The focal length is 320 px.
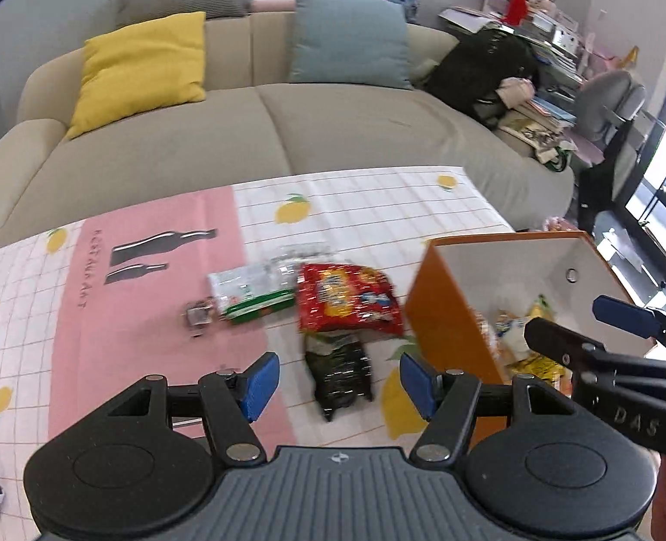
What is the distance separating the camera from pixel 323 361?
0.32 m

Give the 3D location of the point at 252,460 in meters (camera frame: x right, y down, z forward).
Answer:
(-0.017, 0.039, 0.057)

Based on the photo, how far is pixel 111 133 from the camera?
0.65 metres

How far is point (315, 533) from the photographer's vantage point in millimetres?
39

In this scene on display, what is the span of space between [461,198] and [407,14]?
3.558ft

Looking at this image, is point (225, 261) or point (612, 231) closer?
point (225, 261)

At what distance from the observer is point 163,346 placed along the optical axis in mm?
324

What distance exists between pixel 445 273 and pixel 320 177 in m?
0.36

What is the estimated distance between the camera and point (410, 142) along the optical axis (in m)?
0.71

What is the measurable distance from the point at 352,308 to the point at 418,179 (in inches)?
14.64

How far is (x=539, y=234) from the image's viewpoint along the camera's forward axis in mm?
351

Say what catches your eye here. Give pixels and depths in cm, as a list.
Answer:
- orange box (449, 312): 29.0 cm
- dark snack packet (340, 376): 30.4 cm
- red snack bag (347, 298): 36.4 cm
- lemon-print tablecloth (358, 210): 52.1 cm
- green-and-white packet (252, 292): 37.7 cm

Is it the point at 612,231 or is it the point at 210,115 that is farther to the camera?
the point at 612,231

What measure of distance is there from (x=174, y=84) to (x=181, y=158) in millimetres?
361

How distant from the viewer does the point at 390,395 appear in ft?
1.03

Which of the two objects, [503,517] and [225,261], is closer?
[503,517]

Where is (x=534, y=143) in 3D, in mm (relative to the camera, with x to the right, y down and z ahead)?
(653, -421, 842)

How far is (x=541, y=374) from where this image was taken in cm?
30.0
